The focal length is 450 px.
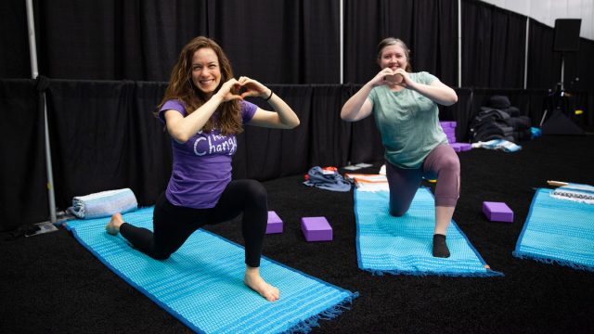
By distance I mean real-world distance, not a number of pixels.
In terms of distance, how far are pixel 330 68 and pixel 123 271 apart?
10.3 feet

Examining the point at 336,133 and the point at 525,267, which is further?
the point at 336,133

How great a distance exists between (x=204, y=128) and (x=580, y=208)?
2.60 meters

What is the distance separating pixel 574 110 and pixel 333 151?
821cm

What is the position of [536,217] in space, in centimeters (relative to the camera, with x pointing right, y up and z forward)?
(151, -32, 285)

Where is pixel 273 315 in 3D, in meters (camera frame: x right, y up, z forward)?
(-0.09, -0.54, 1.63)

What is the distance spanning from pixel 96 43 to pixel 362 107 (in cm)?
178

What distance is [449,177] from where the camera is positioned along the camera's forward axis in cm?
229

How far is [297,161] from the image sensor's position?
14.3 feet

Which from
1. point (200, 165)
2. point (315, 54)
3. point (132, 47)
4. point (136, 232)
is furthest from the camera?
point (315, 54)

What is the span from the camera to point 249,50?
3.86 m

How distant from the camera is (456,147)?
589 centimetres

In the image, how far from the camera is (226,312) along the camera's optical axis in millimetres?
1657

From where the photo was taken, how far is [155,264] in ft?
6.93

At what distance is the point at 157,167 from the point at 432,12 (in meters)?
4.44

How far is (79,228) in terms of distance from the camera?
2.61m

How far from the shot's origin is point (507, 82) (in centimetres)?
823

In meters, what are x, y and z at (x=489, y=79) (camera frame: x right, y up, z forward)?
(3.26, 1.48, 7.64)

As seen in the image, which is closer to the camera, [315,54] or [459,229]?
[459,229]

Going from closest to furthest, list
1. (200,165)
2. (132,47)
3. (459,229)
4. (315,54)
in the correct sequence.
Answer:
1. (200,165)
2. (459,229)
3. (132,47)
4. (315,54)

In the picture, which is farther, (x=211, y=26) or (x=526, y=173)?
(x=526, y=173)

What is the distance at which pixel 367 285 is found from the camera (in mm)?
1920

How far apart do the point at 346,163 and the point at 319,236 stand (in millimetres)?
2416
